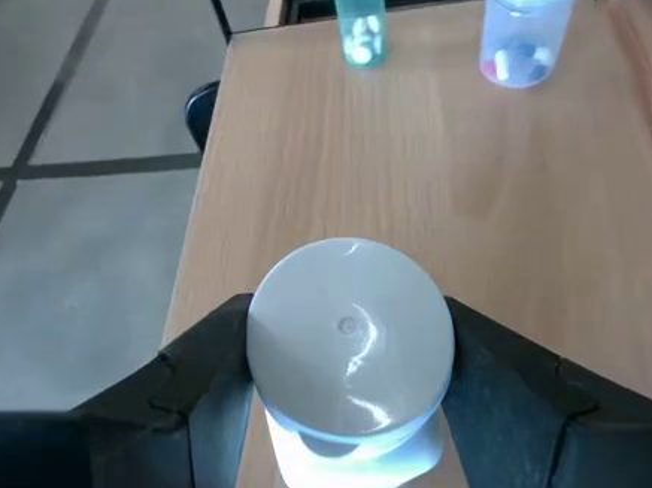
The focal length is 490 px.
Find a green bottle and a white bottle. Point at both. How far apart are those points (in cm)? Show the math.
Green bottle: at (357, 15), depth ≈ 23.0 cm
White bottle: at (349, 357), depth ≈ 8.6 cm
Gap in the image plane ≈ 12.8 cm
Depth gap = 23.0 - 8.6 = 14.4 cm
Distance = √(gap in the image plane² + depth gap²) = √(12.8² + 14.4²) = 19.3 cm
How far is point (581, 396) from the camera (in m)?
0.06
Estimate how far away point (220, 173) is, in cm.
23.2
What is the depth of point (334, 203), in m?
0.21
